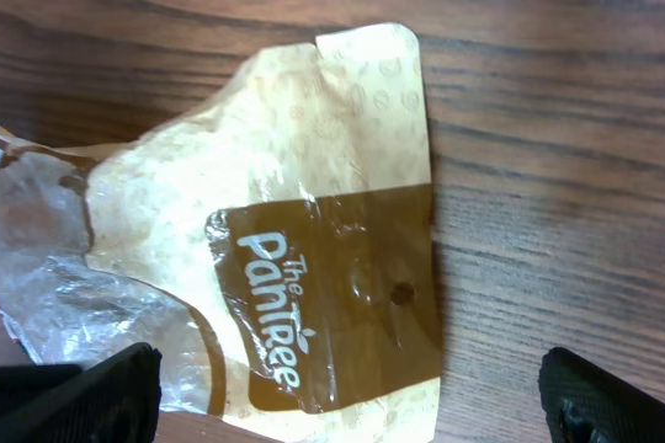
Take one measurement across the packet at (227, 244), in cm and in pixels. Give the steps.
Real span ≈ 11.2 cm
Endpoints: (87, 254), (429, 231)
Span in the image = √((429 - 87)² + (254 - 231)²) = 343 px
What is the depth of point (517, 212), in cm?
11.8
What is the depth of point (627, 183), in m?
0.105
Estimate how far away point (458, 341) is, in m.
0.148
